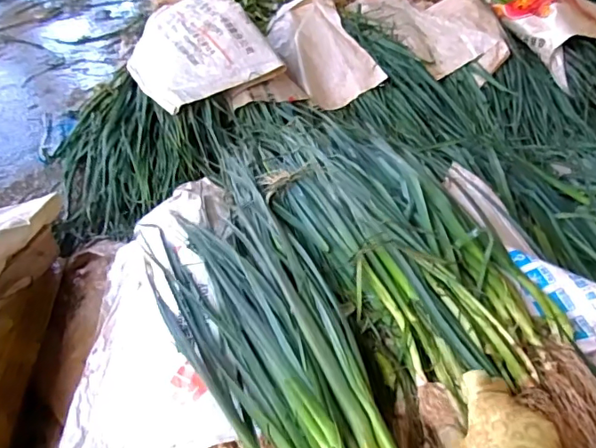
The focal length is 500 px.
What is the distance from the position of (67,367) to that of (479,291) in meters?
0.609

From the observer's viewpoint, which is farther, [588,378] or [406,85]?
[406,85]

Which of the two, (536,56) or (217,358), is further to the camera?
(536,56)

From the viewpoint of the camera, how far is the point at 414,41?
1.460 metres

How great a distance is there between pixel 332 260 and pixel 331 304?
11.4 centimetres

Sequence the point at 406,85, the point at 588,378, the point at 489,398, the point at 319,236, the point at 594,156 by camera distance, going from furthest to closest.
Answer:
the point at 406,85 → the point at 594,156 → the point at 319,236 → the point at 588,378 → the point at 489,398

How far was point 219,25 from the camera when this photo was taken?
124.2cm

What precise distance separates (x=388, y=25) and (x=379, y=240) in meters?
1.086

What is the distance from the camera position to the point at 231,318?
25.55 inches

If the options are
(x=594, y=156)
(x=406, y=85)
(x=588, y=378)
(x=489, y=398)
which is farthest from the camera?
(x=406, y=85)

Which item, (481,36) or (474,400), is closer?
(474,400)

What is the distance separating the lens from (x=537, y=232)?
0.819 metres

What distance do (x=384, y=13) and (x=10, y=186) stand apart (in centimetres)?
124.9

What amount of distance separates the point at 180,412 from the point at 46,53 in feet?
6.665

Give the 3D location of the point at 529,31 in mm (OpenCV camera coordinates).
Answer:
(678, -562, 1435)

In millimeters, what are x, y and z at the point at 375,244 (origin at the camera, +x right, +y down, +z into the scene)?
(102, 27, 662)

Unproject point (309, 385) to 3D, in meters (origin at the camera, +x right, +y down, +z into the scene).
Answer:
(0.011, 0.157, 0.494)

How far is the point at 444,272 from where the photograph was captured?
0.622 metres

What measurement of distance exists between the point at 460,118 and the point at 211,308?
0.874 meters

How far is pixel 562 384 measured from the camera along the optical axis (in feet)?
1.747

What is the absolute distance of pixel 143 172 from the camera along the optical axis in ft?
3.854

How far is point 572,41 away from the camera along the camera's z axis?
134.5 centimetres

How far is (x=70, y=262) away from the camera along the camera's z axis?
987mm
